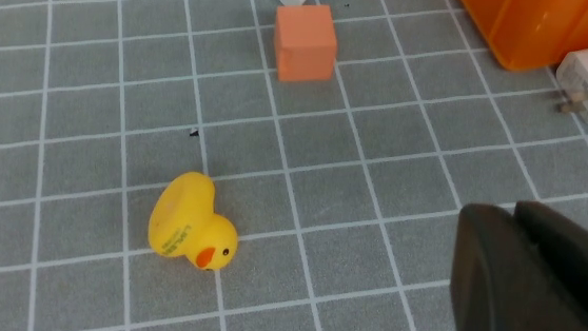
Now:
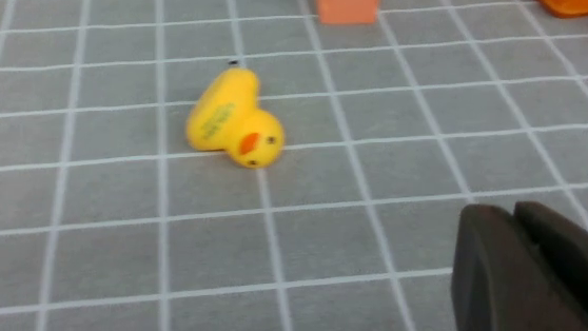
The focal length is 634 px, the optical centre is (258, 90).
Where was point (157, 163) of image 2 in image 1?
[122, 262]
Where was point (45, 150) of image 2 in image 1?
[16, 249]
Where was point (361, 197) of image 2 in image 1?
[307, 294]
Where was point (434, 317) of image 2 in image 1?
out of view
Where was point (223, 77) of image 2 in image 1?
[180, 188]
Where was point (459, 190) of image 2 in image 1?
[393, 283]
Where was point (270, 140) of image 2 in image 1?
[225, 252]
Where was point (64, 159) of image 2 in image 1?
[35, 259]
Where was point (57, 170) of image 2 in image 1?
[28, 272]
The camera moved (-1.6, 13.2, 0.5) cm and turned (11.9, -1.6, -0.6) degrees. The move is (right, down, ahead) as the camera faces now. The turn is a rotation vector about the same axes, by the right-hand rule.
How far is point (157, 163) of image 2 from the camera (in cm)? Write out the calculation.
Same point in image 1: (122, 262)
Lens distortion: small
Without the rotation = (122, 262) rotated by (-11.9, 1.6, 0.6) degrees = (127, 411)
Shift in y = 411 − 163 = 248 px
Pixels from centre = 411 − 90 = 321 px
Depth = (focal length × move down − pixels from centre × move ahead) / shift = (634 × 13.2 − 321 × 0.5) / 248 = (8368.8 − 160.5) / 248 = 8208.3 / 248 = 33.1 cm
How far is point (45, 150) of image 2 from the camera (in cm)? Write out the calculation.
Same point in image 1: (16, 249)
Lens distortion: small
Without the rotation = (16, 249) rotated by (-11.9, 1.6, 0.6) degrees = (16, 394)
Shift in y = 394 − 150 = 244 px
Pixels from centre = 394 − 90 = 304 px
Depth = (focal length × move down − pixels from centre × move ahead) / shift = (634 × 13.2 − 304 × 0.5) / 244 = (8368.8 − 152) / 244 = 8216.8 / 244 = 33.7 cm
